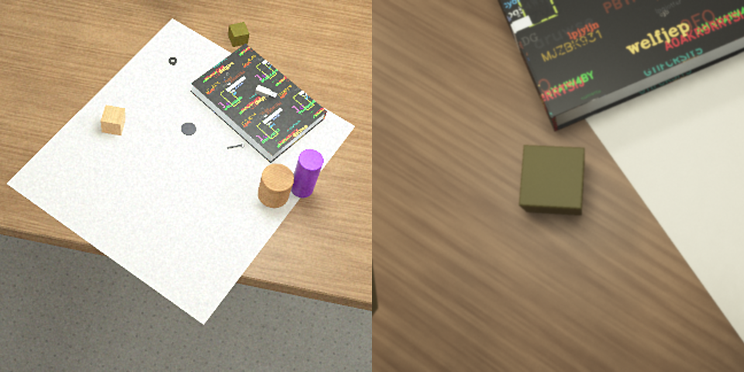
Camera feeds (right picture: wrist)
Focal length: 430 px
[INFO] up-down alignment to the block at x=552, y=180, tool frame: 0.010 meters up
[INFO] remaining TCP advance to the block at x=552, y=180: 0.072 meters
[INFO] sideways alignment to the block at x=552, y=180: 0.005 meters left
